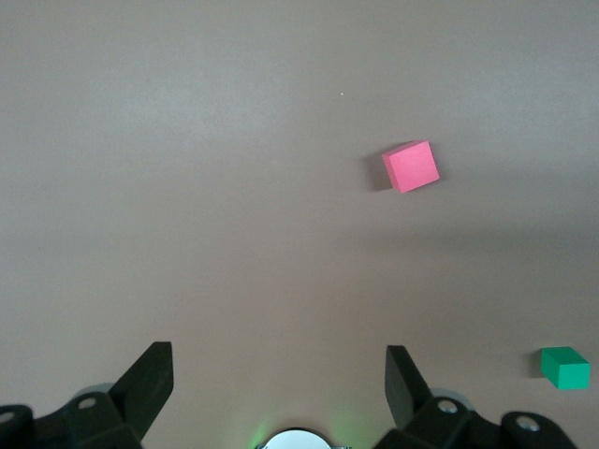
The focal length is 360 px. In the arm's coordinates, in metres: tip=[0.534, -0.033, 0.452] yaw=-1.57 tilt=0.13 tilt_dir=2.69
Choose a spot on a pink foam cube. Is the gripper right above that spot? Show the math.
Pink foam cube: at (410, 166)
Where the gripper would land: (312, 209)
Offset right in the picture ≈ 0.147 m
Offset up in the picture ≈ 0.073 m
Picture right, in the arm's axes = (cos(yaw), sin(yaw)) = (cos(-1.57), sin(-1.57)) = (0.001, -1.000)
Picture up, in the arm's axes = (-sin(yaw), cos(yaw)) = (1.000, 0.001)
Move = offset right × picture right + offset up × picture up = 0.147 × (0.001, -1.000) + 0.073 × (1.000, 0.001) = (0.073, -0.147) m
New position = tip + move = (0.534, -0.033) + (0.073, -0.147) = (0.607, -0.180) m
Distance to move = √(0.073² + (-0.147)²) = 0.164 m
Lined up (within 0.02 m)? 0.164 ≥ 0.02, so no
